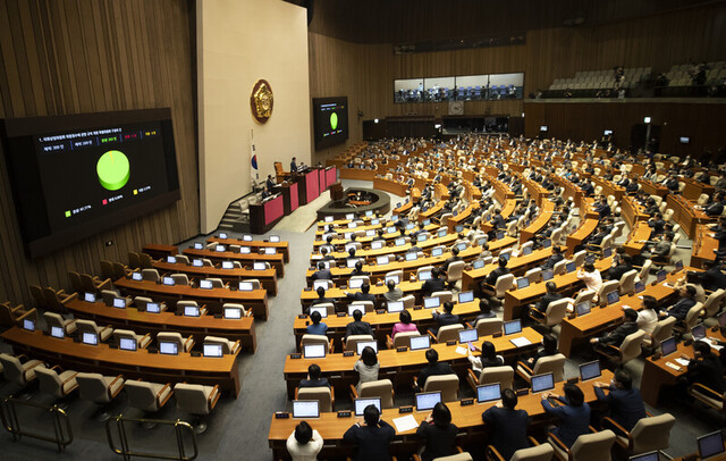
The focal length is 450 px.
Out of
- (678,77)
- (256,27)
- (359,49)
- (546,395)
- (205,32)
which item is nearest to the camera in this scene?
(546,395)

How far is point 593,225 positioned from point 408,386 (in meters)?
8.57

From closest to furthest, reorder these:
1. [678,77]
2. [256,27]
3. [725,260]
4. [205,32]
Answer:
[725,260], [205,32], [256,27], [678,77]

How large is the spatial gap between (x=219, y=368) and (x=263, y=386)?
104cm

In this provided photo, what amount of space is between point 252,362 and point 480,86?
3177 cm

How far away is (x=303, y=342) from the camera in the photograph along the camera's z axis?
674 centimetres

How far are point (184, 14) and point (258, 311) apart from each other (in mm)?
10681

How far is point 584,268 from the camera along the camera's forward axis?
27.9ft

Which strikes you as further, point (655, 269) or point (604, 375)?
point (655, 269)

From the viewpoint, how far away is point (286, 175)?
20.2m

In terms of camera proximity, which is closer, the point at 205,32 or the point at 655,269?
the point at 655,269

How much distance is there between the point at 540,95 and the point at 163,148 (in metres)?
25.9

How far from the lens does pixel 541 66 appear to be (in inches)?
1254

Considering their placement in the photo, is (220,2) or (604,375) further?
(220,2)

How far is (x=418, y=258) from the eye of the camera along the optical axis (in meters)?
11.2

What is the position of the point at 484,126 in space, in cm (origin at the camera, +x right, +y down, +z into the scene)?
(955, -813, 3491)

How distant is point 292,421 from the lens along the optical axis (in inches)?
204

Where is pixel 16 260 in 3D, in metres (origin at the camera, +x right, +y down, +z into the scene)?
(-7.48, 0.65, 9.62)

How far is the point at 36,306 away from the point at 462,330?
30.7ft

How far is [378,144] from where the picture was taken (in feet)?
109

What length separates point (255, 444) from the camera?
5.89 m

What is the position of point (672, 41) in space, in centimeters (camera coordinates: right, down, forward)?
(1775, -1084, 2559)

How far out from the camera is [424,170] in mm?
24578
